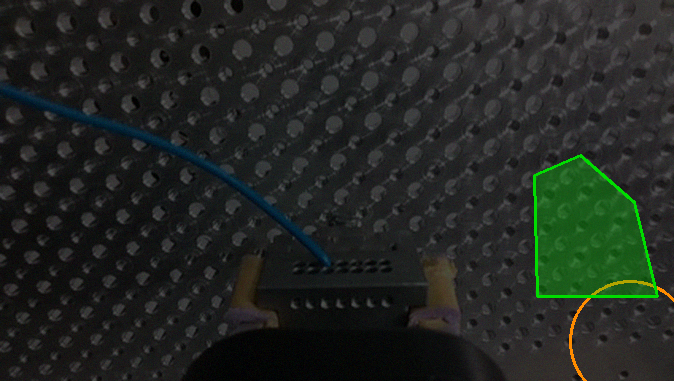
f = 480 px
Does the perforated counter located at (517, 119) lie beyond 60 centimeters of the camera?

no

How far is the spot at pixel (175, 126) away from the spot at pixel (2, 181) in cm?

Roughly 10.2 centimeters.

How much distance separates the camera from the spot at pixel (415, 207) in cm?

The spot at pixel (415, 207) sits about 26.2 centimeters away.

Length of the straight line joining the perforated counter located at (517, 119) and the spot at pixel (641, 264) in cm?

Roughly 11.8 centimeters.

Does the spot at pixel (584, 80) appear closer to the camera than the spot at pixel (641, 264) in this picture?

yes

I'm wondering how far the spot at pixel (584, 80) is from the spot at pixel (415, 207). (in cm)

~10.3 centimeters

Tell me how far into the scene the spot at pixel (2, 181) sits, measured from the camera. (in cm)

About 25.7 centimeters.

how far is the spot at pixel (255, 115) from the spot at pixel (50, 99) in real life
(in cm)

I get 10.2 centimeters.

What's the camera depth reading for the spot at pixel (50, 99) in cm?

The spot at pixel (50, 99) sits about 24.0 centimeters away.

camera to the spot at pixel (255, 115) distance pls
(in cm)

It's 24.3 centimeters away.

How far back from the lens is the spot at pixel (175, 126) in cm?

24.5 centimeters.

